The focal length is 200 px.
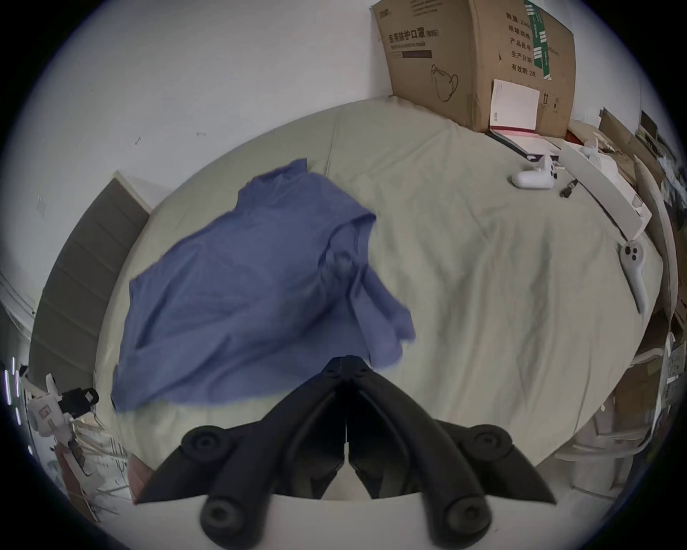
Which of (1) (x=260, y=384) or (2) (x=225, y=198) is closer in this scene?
(1) (x=260, y=384)

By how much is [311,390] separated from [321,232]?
0.225m

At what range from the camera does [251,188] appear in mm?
372

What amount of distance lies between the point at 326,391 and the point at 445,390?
0.131m

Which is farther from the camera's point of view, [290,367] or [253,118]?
[253,118]

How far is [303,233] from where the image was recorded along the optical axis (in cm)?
28.7

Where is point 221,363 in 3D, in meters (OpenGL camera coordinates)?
(-0.155, -0.111, -0.213)

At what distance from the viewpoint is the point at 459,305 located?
18.1 centimetres

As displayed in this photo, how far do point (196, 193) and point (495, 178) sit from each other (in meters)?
0.866

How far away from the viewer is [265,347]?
8.28 inches

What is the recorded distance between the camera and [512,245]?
0.195 m

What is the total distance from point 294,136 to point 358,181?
0.436m

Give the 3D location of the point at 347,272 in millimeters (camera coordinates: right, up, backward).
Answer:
(5, 3, -227)

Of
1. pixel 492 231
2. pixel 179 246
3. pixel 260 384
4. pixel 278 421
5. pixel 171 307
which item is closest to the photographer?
pixel 278 421

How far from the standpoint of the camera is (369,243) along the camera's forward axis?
24.9cm

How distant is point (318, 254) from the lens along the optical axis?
0.258m

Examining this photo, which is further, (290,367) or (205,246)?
(205,246)

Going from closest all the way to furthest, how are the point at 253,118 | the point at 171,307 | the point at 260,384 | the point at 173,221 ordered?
the point at 260,384
the point at 171,307
the point at 173,221
the point at 253,118

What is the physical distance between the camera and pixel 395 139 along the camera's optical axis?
0.389 m

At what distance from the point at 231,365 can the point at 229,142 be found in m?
1.016

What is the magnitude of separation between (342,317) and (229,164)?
2.453 feet

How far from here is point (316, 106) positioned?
0.716m

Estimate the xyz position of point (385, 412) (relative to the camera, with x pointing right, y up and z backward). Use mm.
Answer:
(15, -49, -61)
